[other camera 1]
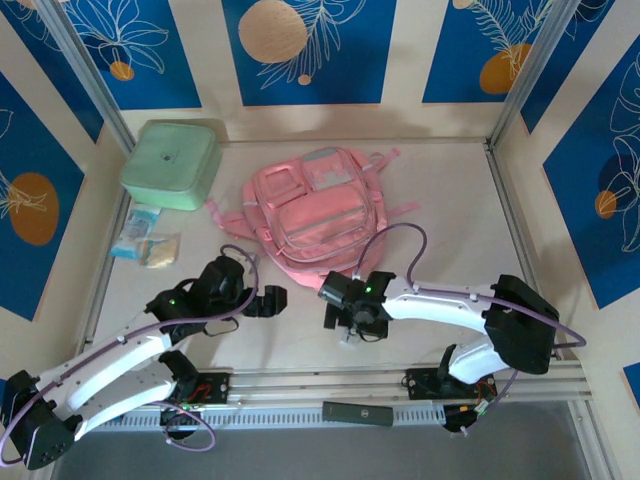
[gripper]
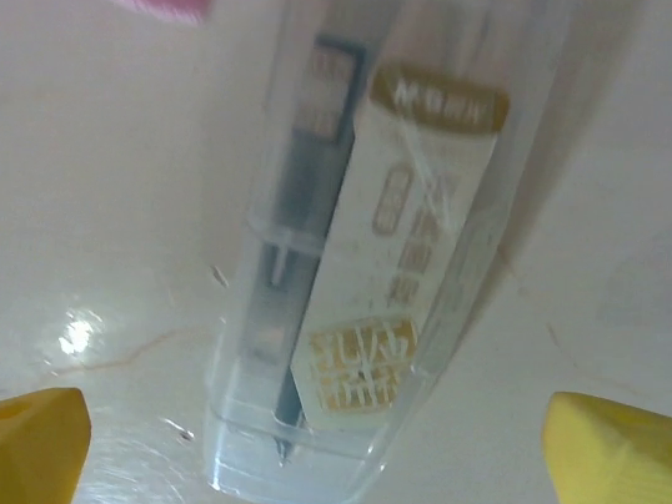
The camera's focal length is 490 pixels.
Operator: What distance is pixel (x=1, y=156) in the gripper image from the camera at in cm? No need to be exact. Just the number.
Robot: 10
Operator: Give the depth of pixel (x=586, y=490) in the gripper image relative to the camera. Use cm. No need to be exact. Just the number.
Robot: 8
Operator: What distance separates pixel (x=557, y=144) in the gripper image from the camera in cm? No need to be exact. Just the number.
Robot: 10
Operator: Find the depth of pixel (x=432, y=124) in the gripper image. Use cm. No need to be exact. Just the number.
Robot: 9
